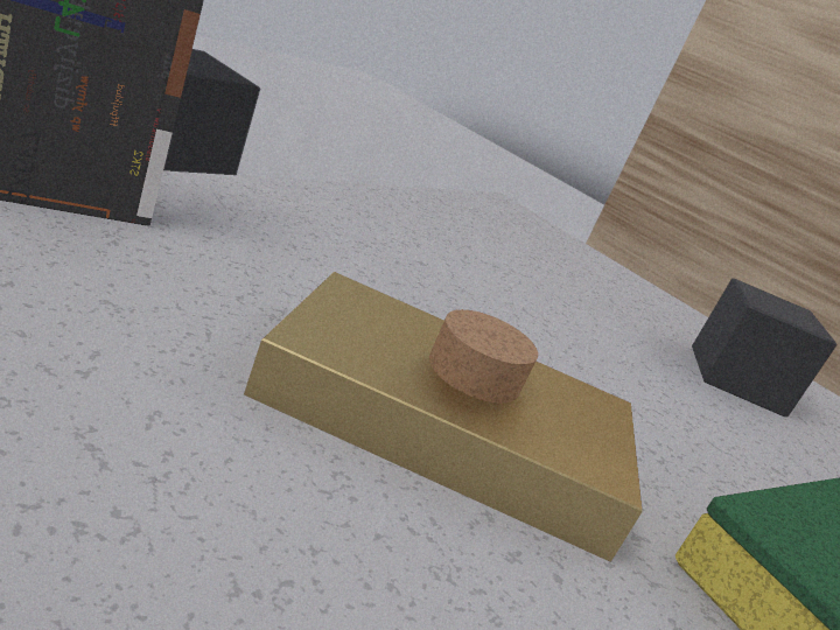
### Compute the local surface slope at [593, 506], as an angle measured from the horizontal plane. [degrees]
Approx. 90°.

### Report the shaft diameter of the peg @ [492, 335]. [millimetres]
Approx. 33 mm.

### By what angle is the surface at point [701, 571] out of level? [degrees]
Approx. 90°.

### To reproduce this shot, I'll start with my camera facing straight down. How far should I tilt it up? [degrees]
Approx. 67°.

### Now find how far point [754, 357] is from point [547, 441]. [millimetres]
Approx. 197 mm.

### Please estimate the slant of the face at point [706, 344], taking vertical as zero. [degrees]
Approx. 0°.

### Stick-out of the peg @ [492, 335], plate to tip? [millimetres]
Approx. 15 mm.

